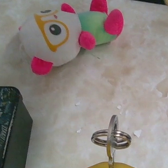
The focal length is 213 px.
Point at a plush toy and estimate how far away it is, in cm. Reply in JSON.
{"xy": [67, 26], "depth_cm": 37.5}
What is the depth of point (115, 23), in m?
0.40
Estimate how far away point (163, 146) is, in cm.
34.4
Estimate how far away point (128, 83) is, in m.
0.41
